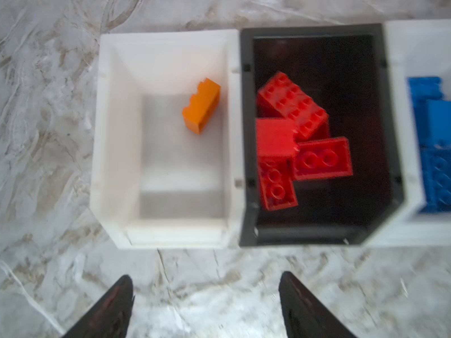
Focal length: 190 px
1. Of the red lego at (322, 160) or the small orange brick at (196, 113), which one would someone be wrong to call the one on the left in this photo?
the red lego
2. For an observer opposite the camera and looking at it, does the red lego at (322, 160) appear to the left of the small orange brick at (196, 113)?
yes
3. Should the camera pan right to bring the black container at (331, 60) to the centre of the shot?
yes
